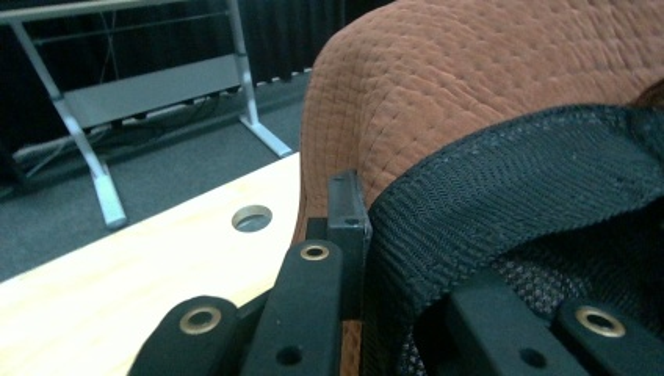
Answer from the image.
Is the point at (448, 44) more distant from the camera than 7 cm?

yep

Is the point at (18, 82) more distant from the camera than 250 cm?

nope

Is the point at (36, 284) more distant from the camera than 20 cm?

yep

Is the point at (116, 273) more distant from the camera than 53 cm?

nope

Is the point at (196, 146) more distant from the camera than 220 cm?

nope

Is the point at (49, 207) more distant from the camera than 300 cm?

nope

